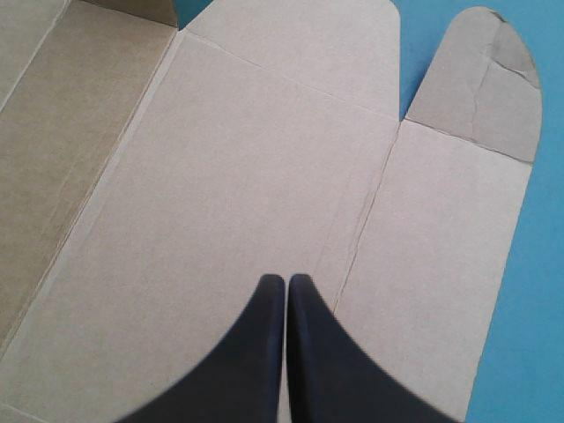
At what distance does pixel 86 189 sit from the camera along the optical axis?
0.31 meters

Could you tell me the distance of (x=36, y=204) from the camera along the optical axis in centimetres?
30.4

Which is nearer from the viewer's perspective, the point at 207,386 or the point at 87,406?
the point at 207,386

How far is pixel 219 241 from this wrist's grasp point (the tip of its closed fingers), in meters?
0.18

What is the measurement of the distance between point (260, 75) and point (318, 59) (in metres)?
0.05

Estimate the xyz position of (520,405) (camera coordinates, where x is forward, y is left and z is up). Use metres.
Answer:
(0.279, -0.153, -0.137)

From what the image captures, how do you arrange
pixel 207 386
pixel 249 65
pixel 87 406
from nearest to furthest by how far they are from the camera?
pixel 207 386 → pixel 87 406 → pixel 249 65

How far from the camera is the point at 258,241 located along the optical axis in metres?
0.30

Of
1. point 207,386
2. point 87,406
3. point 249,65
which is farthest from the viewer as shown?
point 249,65

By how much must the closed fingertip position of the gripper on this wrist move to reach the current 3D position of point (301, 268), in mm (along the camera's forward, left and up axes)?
(175, -13, -21)

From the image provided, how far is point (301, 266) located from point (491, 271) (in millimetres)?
130

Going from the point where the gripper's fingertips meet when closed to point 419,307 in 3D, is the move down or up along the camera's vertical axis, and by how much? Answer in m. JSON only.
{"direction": "down", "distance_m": 0.046}

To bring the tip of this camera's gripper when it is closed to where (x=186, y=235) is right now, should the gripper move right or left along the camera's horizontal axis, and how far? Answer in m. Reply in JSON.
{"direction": "left", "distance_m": 0.066}

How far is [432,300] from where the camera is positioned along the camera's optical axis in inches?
11.59

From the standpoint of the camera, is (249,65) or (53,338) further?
(249,65)

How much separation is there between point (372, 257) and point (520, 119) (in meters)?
0.16

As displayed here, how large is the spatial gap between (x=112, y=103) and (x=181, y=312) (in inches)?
6.41

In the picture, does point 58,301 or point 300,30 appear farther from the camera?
point 300,30

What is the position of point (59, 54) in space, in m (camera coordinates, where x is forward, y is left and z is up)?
(0.339, 0.171, 0.106)

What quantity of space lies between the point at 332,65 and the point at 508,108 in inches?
5.44

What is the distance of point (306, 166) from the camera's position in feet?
1.04

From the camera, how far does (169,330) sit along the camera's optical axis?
28.3 centimetres

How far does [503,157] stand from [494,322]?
4.68 inches

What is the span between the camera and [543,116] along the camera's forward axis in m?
0.33

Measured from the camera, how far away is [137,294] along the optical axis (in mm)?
288

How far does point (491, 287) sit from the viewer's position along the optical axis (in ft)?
0.98

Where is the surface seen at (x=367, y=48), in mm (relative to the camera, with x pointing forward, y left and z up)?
(347, -69, 114)
